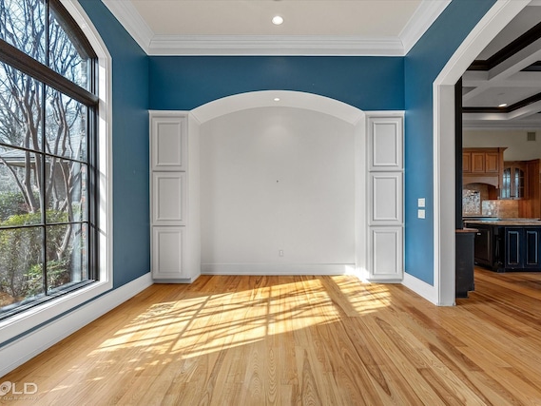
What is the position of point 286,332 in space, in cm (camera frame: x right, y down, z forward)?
(15, 116, 291)

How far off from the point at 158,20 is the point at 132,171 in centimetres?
197

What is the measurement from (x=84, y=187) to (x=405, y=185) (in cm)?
403

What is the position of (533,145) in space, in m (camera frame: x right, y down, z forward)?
(6.90, -1.49, 8.40)

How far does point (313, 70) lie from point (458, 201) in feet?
8.77

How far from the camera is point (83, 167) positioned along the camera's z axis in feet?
11.0

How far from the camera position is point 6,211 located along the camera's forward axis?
2.38m

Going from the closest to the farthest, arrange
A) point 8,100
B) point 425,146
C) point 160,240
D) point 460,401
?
point 460,401, point 8,100, point 425,146, point 160,240

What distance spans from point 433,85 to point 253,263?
3679 millimetres

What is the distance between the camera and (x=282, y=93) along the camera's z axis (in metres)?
4.85

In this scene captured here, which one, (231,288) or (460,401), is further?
(231,288)

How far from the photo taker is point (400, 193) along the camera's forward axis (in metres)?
4.65

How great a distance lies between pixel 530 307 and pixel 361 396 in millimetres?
2886

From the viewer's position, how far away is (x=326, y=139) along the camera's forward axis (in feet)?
18.0

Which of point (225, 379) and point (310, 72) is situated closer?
point (225, 379)

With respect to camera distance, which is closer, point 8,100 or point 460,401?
point 460,401

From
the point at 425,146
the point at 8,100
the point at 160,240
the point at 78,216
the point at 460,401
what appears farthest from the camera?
the point at 160,240

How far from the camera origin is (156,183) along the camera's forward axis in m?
4.68

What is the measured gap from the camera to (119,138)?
3.79 m

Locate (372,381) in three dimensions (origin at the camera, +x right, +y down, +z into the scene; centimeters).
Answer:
(65, 114, 206)

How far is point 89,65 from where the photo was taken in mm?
3418

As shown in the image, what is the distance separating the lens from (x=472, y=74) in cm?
534

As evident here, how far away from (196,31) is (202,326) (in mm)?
3798
